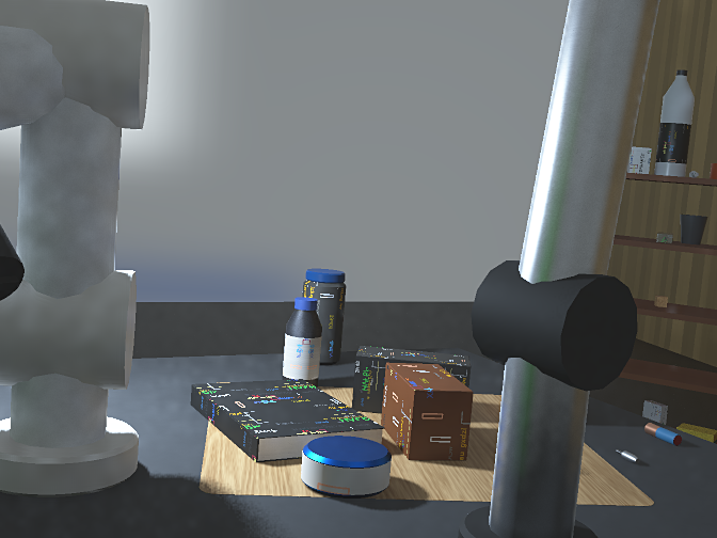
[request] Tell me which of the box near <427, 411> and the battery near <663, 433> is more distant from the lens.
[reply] It's the battery.
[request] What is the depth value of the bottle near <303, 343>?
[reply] Around 46.2 inches.
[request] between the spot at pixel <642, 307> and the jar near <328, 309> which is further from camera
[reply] The spot at pixel <642, 307>, it's more distant.
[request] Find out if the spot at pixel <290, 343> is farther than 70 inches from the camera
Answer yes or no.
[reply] no
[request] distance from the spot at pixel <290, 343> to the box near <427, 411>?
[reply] I'd say 12.0 inches.
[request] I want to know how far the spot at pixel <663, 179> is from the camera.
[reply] Roughly 97.9 inches from the viewpoint.
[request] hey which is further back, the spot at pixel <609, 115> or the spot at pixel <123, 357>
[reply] The spot at pixel <123, 357> is the more distant one.
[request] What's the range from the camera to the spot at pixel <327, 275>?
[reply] About 52.0 inches.
